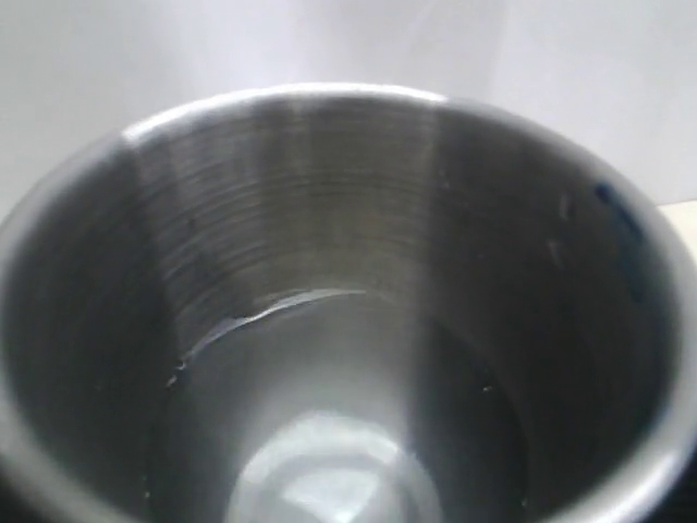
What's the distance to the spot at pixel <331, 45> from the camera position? 0.189 m
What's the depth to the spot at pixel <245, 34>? 0.179 m
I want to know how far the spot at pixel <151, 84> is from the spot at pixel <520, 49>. 0.138 m
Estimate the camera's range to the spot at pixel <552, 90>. 0.227 m
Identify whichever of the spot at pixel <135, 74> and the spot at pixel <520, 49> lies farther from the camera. the spot at pixel <520, 49>
